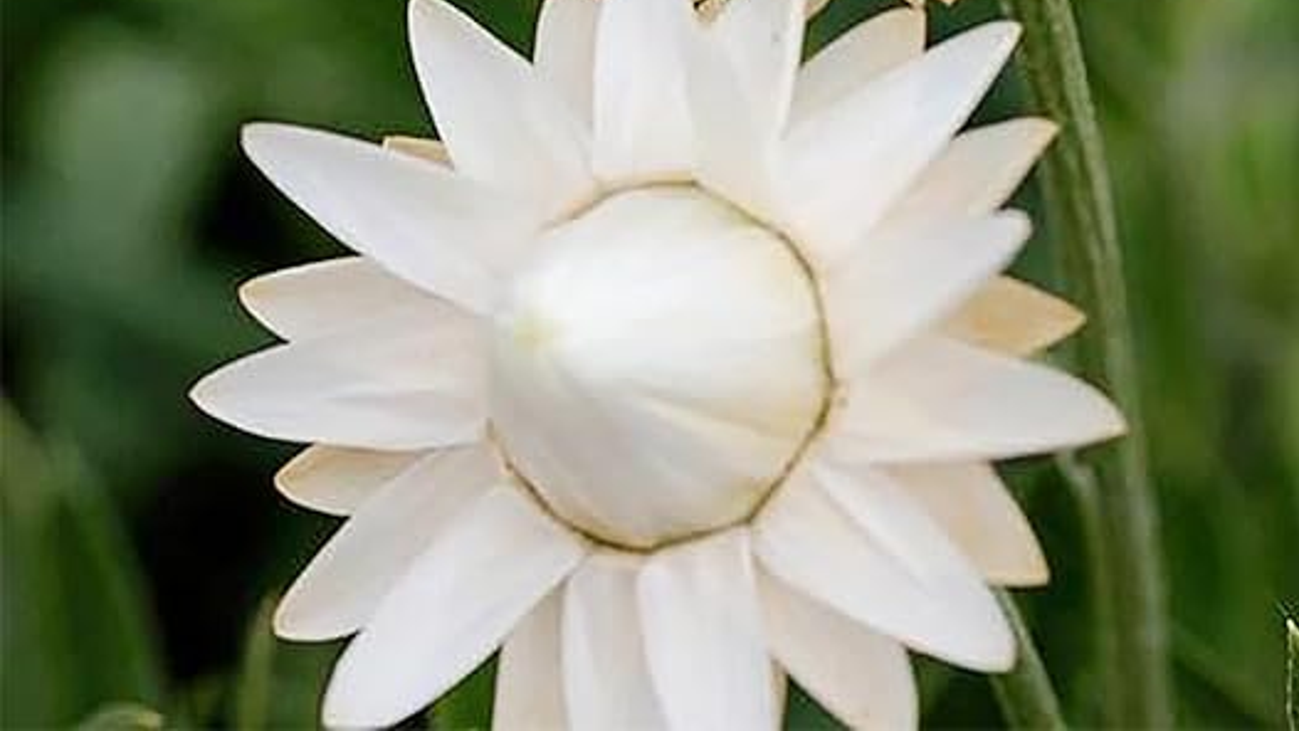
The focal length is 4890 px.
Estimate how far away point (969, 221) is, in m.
0.206
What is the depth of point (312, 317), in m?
0.218
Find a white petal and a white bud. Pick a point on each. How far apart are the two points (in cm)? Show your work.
White petal: pixel (398, 211), depth ≈ 21.4 cm
White bud: pixel (658, 366), depth ≈ 20.5 cm
Offset across the image ≈ 1.3 cm
Depth offset = 21.4 - 20.5 = 0.9 cm
Distance = sqrt(offset across the image^2 + depth offset^2) = sqrt(1.3^2 + 0.9^2) = 1.6 cm
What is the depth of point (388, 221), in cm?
21.4
